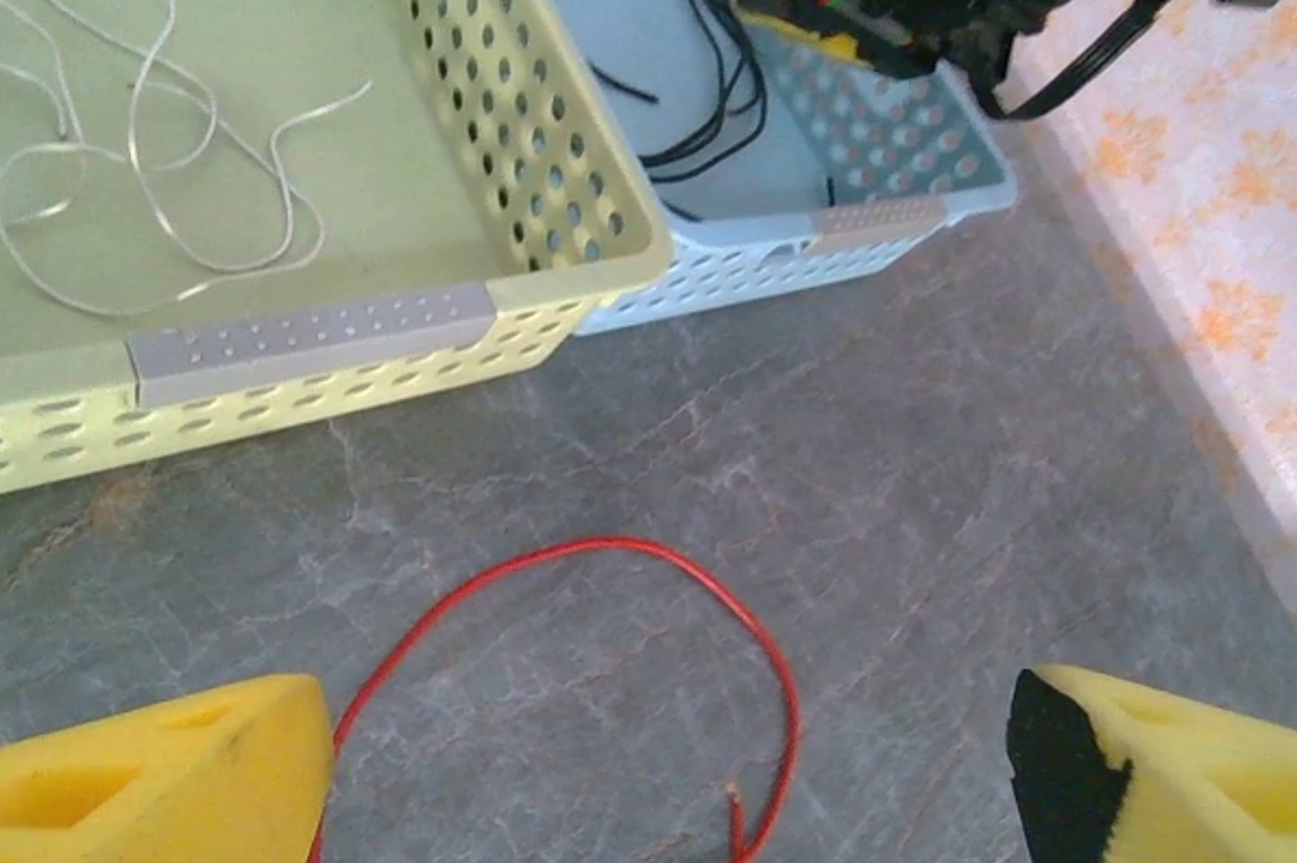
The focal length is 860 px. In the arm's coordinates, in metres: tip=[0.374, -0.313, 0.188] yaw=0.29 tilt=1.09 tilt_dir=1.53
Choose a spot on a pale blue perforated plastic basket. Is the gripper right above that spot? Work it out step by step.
Pale blue perforated plastic basket: pixel (903, 144)
Where the gripper would land: (331, 826)
Gap right in the image ≈ 0.201 m
Gap up in the image ≈ 0.299 m
Image right, in the arm's axes = (cos(yaw), sin(yaw)) = (cos(0.29), sin(0.29)) = (0.958, 0.286)
Image up, in the arm's axes = (-sin(yaw), cos(yaw)) = (-0.286, 0.958)
Move = gap right × image right + gap up × image up = 0.201 × (0.958, 0.286) + 0.299 × (-0.286, 0.958) = (0.107, 0.344) m
Goal = tip + move = (0.374, -0.313) + (0.107, 0.344) = (0.481, 0.031) m
Distance to move = √(0.107² + 0.344²) = 0.360 m
Lined up (within 0.02 m)? 0.360 ≥ 0.02, so no
